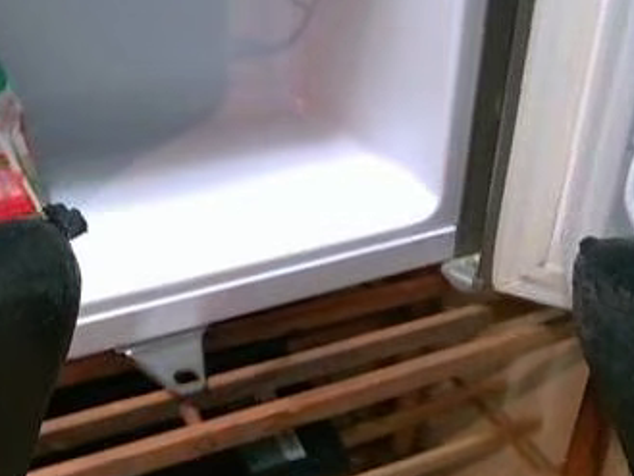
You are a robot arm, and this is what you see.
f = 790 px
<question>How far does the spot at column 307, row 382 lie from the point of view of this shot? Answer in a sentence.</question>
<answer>It's about 454 millimetres away.</answer>
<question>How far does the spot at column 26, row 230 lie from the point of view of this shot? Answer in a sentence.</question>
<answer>It's about 87 millimetres away.</answer>
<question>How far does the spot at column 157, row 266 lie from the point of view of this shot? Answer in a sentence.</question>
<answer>It's about 441 millimetres away.</answer>
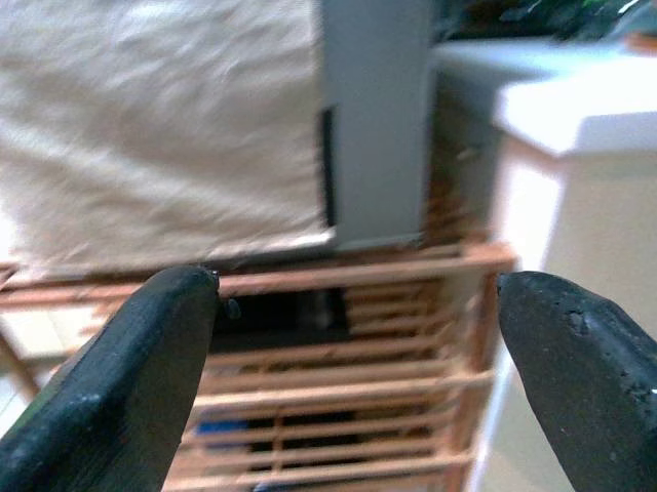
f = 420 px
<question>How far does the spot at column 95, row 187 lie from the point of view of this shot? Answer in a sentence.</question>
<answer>It's about 388 millimetres away.</answer>
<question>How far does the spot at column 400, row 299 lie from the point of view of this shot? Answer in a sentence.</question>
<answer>It's about 680 millimetres away.</answer>
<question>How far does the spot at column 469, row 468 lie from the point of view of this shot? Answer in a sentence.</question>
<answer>It's about 668 millimetres away.</answer>
